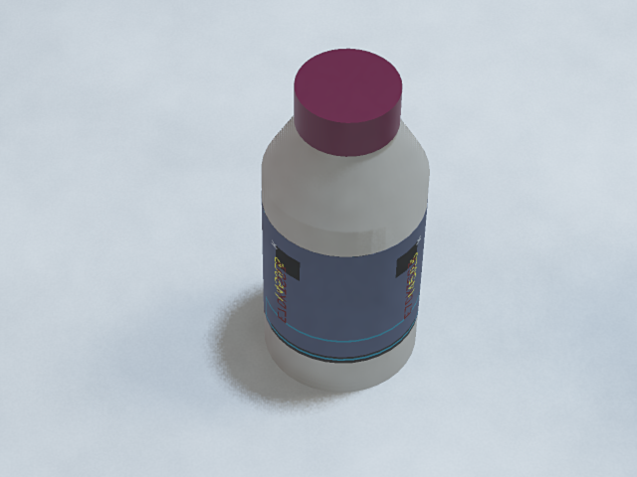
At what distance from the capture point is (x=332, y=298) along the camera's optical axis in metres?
0.504

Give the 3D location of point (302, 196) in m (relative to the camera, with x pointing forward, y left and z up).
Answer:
(0.482, 0.005, 0.012)

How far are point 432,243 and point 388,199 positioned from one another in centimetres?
10.1

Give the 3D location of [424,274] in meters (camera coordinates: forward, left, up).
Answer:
(0.571, -0.035, -0.012)

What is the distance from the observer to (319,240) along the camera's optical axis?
0.486 meters

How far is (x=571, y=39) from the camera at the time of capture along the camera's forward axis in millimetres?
650

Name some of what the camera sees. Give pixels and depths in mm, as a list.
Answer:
- bottle (343, 226): 481 mm

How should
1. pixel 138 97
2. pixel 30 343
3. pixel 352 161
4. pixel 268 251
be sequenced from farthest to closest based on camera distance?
pixel 138 97 → pixel 30 343 → pixel 268 251 → pixel 352 161

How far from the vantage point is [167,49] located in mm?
643

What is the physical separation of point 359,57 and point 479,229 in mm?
122

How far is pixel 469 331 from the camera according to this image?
1.821 ft

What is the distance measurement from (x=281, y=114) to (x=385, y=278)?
0.446 ft

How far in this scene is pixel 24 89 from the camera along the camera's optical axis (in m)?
0.628

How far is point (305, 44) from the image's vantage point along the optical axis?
64.6 centimetres

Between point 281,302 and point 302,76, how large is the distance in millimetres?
78

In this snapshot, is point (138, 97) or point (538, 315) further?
point (138, 97)

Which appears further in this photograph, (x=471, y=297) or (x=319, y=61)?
(x=471, y=297)

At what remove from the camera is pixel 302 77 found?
1.559 feet
